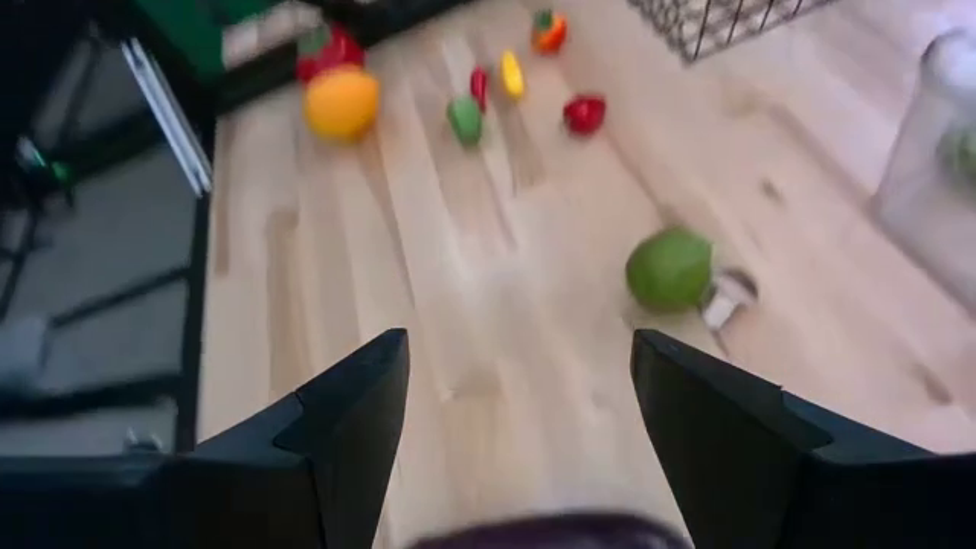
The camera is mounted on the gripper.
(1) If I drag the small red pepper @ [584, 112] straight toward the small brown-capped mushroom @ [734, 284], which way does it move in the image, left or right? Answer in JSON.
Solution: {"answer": "right"}
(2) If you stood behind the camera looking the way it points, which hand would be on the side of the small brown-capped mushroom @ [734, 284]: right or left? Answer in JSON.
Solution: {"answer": "right"}
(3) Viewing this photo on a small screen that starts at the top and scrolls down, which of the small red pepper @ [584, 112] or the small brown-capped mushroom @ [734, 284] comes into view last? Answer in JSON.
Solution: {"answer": "the small brown-capped mushroom"}
